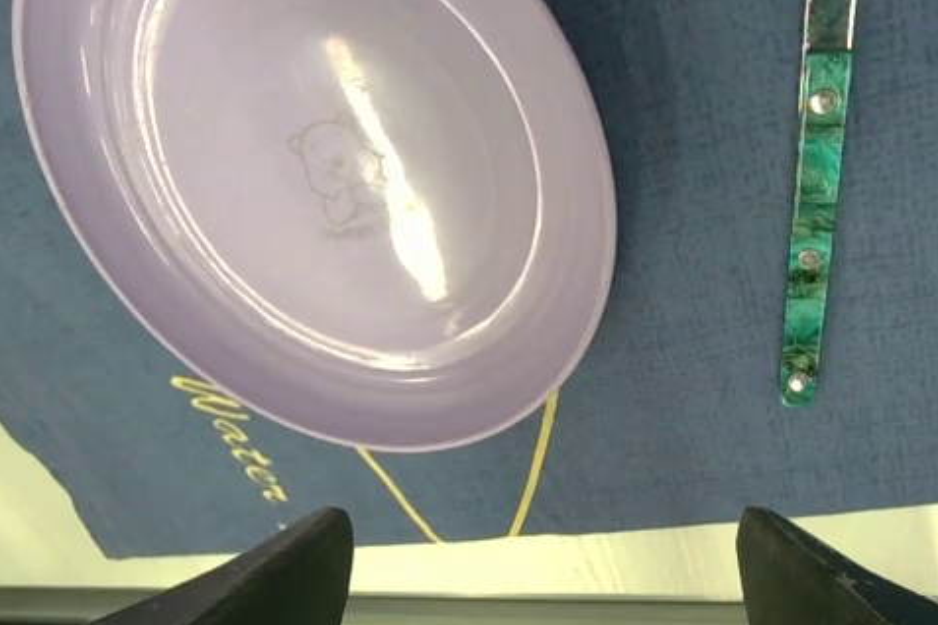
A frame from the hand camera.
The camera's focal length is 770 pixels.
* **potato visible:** no
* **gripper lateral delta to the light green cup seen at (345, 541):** not visible
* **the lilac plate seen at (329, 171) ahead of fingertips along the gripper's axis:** 146 millimetres
